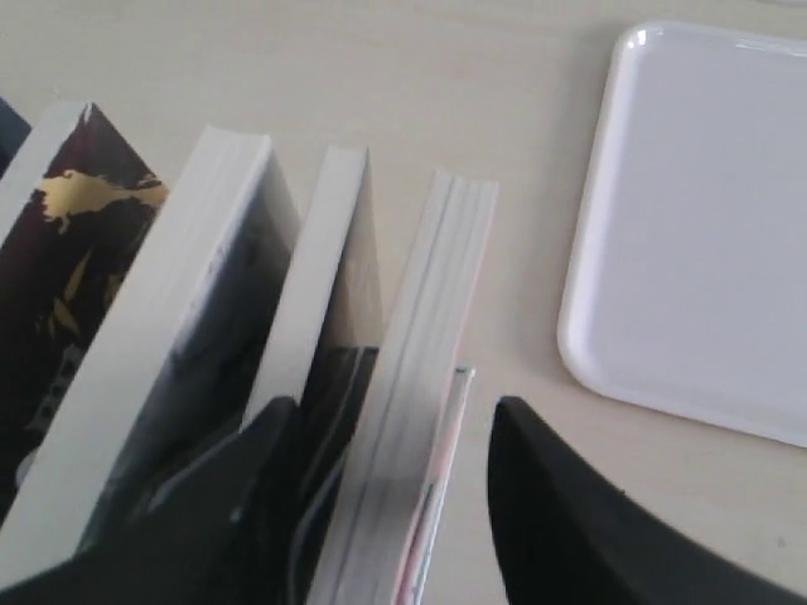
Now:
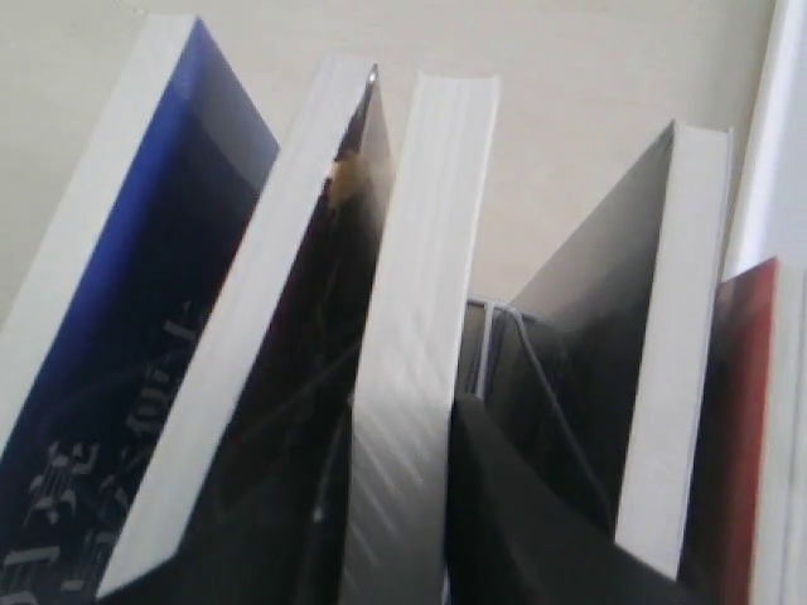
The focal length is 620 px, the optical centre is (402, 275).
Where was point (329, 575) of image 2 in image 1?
on the gripper
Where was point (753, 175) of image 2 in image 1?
[589, 215]
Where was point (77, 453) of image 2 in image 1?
out of view
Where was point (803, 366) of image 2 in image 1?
[409, 323]
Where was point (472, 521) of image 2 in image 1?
on the gripper
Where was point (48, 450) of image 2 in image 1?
out of view
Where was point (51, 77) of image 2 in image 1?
out of view
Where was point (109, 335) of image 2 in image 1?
out of view
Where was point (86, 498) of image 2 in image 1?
out of view
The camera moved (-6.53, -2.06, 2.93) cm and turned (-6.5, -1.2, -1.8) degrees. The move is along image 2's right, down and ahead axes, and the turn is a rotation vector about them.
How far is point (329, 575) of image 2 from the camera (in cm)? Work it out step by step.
In image 1: it moves with the camera, so can't triangulate
Depth ~ 6.3 cm
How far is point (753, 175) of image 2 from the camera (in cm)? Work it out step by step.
In image 1: (589, 215)
Lens distortion: small
With the camera's turn undone = (589, 215) rotated by (6.5, 1.2, 1.8) degrees = (610, 149)
Shift in x = 610 - 753 = -143 px
Pixels from centre = 610 - 402 = 208 px
Depth = (focal length * move right - pixels from centre * move ahead) / shift = (620 * (-6.53) - 208 * 2.93) / (-143) = (-4048.6 - 609.44) / (-143) = -4658.04 / (-143) = 32.6 cm
